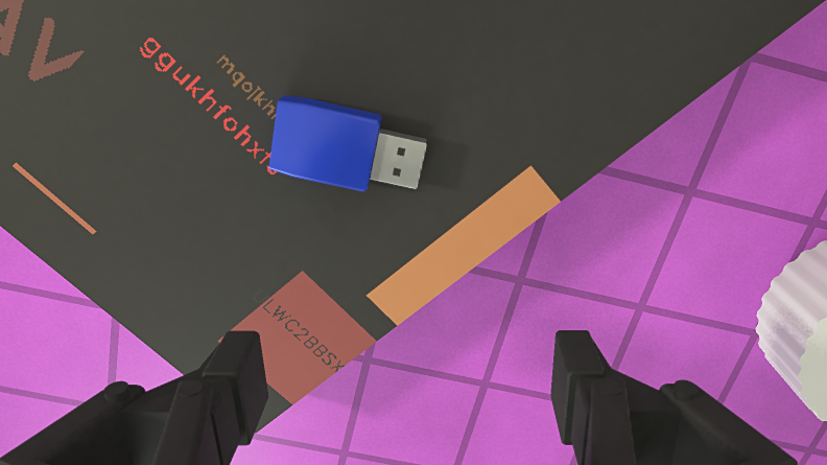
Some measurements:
Relative to the end effector, the book falls on the left.
The side-to-side move that centers the gripper on the plug is 16 mm to the left.
The sideways and vertical offset from the gripper's axis to point (68,250) is 92 mm to the left and 19 mm up.
Right now, point (51,331) is 126 mm from the gripper tips.
The approach depth from the fingertips to the plug is about 19 mm.
Measured along the approach axis, the fingertips are short of the book by 25 mm.
